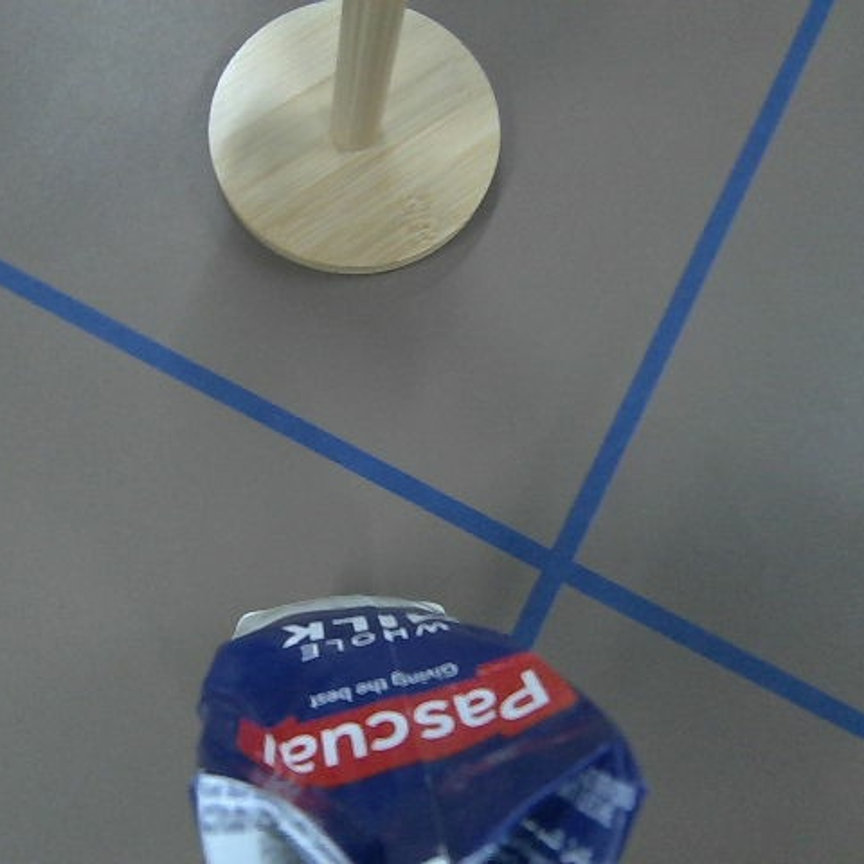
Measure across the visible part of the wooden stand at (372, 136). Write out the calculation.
Real size ≈ 12.6 cm
Edges: (209, 136), (499, 136)
Size in the image = 499 - 209 = 290 px
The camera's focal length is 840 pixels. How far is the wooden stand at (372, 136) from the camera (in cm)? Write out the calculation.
Distance from the camera = focal length * real size / size in the image = 840 * 12.6 / 290 = 36.5 cm
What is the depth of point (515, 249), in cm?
37.1
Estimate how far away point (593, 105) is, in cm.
38.4
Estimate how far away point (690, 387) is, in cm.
36.3
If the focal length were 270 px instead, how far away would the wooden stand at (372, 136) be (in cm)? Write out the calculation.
Distance from the camera = focal length * real size / size in the image = 270 * 12.6 / 290 = 11.7 cm
